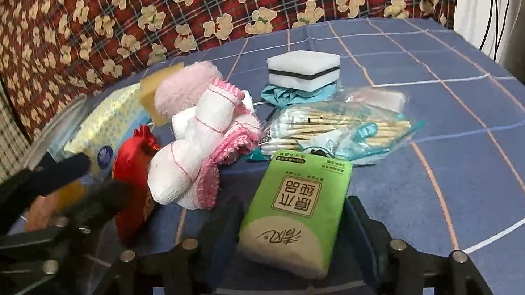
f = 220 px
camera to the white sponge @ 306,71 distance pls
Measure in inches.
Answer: about 7.4 in
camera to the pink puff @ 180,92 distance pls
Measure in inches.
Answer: about 7.3 in
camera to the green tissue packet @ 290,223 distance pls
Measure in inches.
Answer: about 4.0 in
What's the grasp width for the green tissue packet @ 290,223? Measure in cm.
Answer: about 4.5 cm
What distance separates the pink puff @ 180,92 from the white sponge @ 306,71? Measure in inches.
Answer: about 4.7 in
